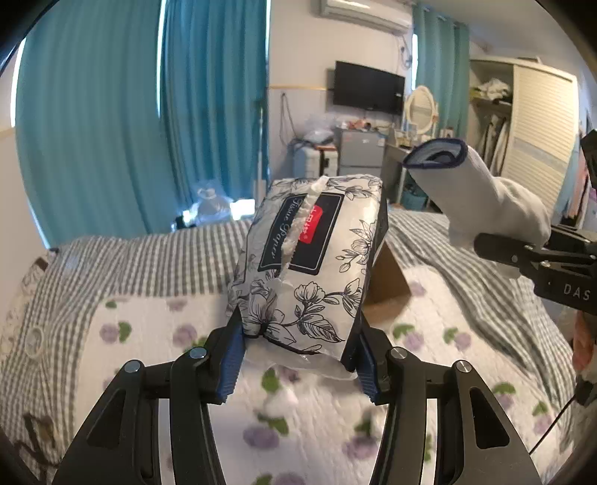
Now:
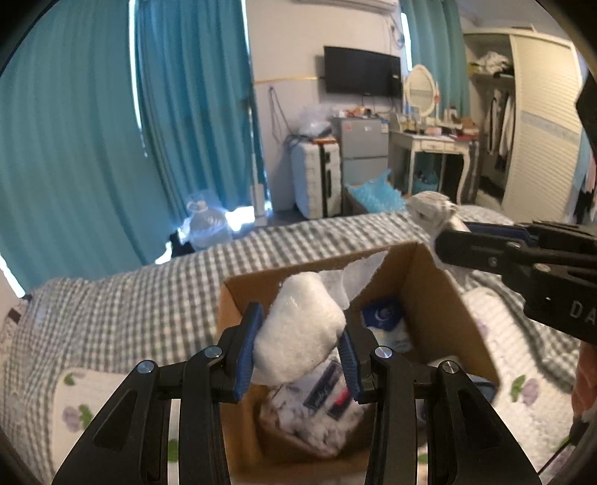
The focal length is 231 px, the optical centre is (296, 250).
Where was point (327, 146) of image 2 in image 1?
[327, 153]
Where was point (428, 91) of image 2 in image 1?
[427, 111]
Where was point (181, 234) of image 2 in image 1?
[188, 217]
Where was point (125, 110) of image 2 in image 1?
[148, 97]
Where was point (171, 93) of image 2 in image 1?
[191, 86]
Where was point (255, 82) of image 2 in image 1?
[270, 86]
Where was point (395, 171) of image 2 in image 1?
[388, 181]
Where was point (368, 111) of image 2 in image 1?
[368, 124]
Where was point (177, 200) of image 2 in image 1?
[184, 186]
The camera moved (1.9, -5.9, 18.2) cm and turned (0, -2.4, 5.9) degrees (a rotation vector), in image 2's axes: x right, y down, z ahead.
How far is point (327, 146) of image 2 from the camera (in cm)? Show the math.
Match in image 1: (327, 153)
Lens distortion: too large to triangulate
Estimated depth: about 142.7 cm
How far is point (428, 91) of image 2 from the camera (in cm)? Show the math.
Match in image 1: (427, 111)
Lens distortion: too large to triangulate
Estimated depth: about 151.3 cm
